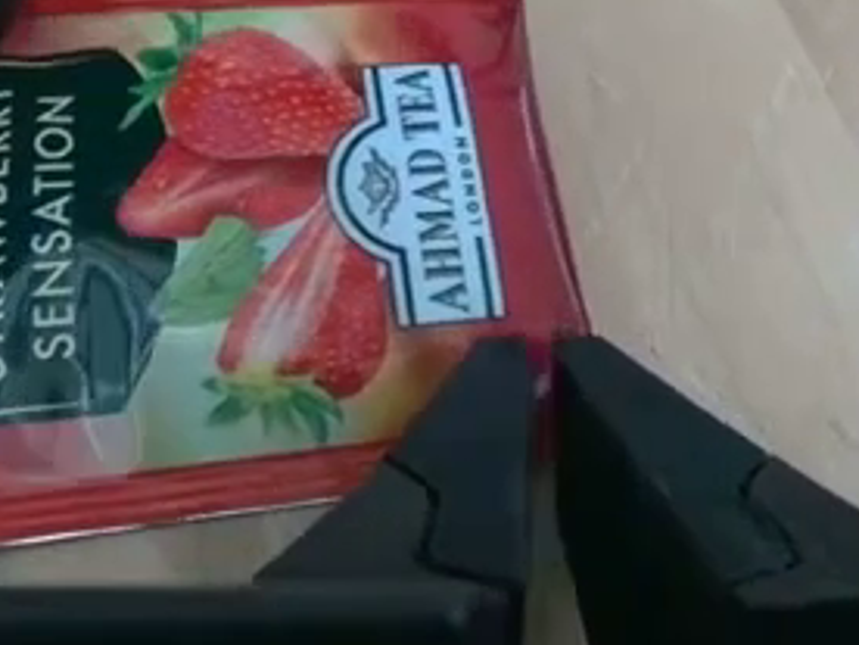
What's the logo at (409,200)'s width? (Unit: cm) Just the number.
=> 1.6
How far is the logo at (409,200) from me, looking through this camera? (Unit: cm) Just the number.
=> 10.2
